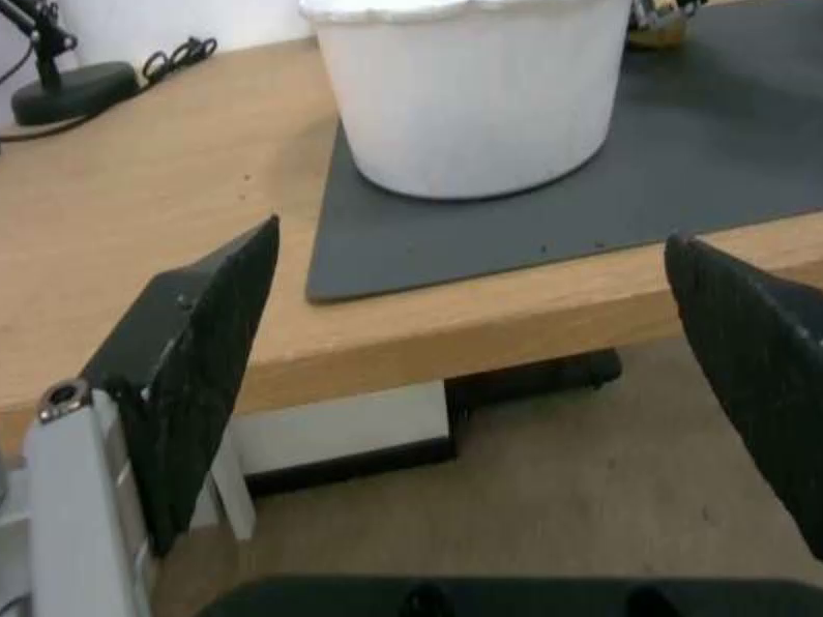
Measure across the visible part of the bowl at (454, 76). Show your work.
Actual size ≈ 17.6 cm
Opposite edges: (335, 98), (622, 47)
Apparent size = √((622 − 335)² + (98 − 47)²) = 291 px
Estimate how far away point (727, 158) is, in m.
0.305
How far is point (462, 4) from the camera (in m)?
0.242
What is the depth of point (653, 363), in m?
1.321
